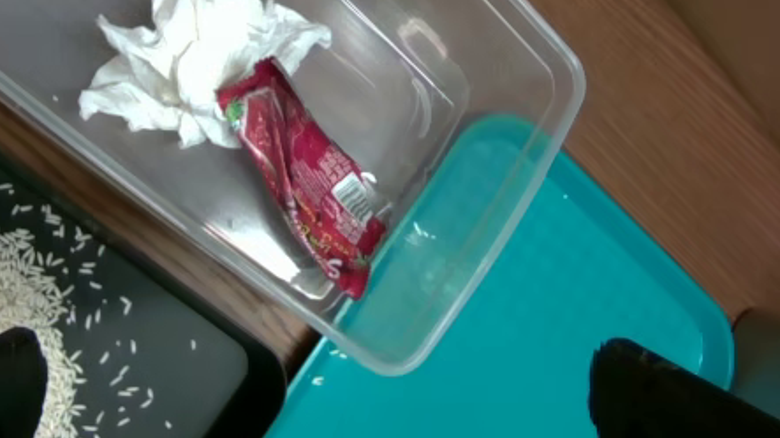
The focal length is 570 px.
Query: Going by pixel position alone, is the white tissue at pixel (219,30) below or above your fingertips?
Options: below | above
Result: above
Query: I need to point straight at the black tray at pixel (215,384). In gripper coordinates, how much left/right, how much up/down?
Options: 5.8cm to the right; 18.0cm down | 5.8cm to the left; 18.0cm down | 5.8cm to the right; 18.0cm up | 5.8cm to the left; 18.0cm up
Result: 5.8cm to the left; 18.0cm down
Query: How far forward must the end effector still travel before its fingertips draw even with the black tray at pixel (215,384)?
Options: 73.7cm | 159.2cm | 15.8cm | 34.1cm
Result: 15.8cm
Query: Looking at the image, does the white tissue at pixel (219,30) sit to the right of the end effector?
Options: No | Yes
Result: No
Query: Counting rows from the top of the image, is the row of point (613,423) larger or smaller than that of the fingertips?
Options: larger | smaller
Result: larger
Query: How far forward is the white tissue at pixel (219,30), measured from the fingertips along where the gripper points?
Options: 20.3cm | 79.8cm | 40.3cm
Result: 20.3cm
